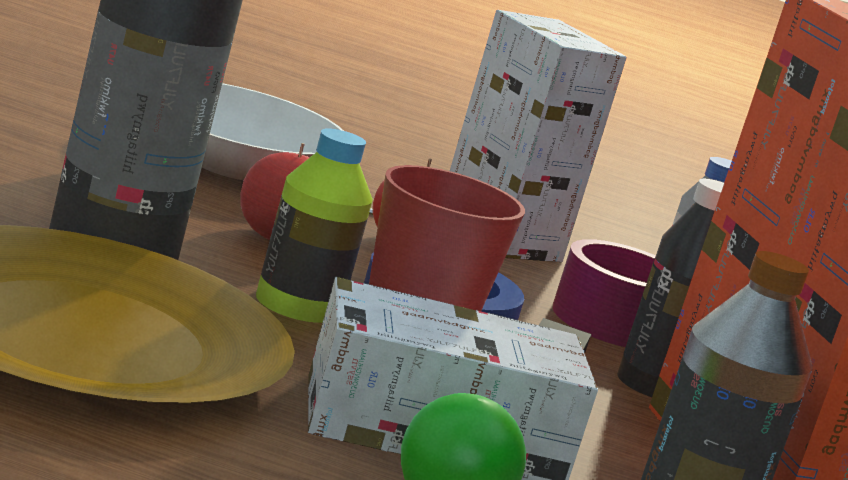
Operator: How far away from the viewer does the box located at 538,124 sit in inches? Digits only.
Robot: 56.3
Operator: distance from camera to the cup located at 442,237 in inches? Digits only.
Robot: 44.9
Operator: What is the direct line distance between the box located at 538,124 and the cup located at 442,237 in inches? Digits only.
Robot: 12.3
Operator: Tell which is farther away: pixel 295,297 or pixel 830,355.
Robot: pixel 295,297
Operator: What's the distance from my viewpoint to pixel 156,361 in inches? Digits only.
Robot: 42.5
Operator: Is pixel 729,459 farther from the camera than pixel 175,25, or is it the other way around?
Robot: pixel 175,25
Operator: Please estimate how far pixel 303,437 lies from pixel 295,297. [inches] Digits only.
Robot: 7.2
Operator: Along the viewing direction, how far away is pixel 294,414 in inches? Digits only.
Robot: 42.2
